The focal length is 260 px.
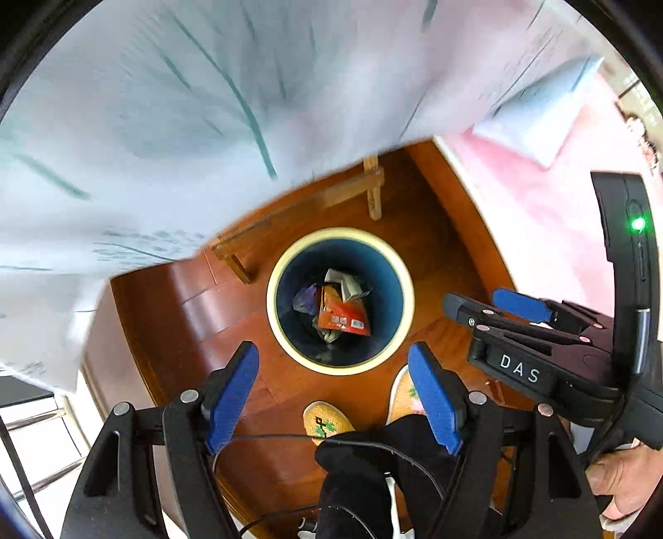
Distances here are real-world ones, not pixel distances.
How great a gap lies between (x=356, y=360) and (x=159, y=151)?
42.5 cm

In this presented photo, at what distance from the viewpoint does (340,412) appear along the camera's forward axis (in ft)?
1.959

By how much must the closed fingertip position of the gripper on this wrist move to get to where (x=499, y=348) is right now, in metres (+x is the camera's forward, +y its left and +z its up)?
(-0.038, -0.075, 0.005)

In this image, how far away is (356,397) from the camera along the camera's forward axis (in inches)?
24.66

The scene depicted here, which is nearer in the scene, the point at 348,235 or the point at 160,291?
the point at 348,235

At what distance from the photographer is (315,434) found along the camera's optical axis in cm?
56.5

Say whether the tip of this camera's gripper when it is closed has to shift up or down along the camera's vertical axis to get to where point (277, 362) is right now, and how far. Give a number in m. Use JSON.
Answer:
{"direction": "down", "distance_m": 0.175}

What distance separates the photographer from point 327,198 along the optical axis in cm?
51.7

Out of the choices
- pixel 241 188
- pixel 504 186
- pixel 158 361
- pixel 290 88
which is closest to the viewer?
pixel 290 88

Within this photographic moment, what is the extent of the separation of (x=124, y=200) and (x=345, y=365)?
39.2 centimetres

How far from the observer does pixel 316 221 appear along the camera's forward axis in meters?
0.668

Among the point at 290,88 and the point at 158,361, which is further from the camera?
the point at 158,361

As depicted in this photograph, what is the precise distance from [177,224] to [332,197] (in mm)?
426

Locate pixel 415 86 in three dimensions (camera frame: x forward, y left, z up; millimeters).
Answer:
(108, -48, 110)

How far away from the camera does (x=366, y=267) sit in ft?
1.671

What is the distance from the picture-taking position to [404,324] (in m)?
0.407

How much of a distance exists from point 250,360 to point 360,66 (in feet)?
0.454

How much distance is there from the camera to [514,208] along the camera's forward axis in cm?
31.9

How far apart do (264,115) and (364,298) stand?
51.3 cm

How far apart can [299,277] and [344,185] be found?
21.3 centimetres

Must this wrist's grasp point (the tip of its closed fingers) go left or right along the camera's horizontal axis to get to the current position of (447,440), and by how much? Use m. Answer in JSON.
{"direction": "right", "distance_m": 0.039}

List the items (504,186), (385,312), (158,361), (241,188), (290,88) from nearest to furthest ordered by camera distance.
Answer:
(290,88)
(241,188)
(504,186)
(385,312)
(158,361)

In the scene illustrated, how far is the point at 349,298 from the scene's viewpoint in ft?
1.760

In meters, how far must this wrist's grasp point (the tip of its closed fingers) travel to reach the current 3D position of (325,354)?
0.401

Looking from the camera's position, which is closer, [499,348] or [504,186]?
[499,348]

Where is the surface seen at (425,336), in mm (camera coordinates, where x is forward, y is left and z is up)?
(652, -260, -150)

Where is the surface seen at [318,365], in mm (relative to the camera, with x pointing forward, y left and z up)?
(381, 18, -131)
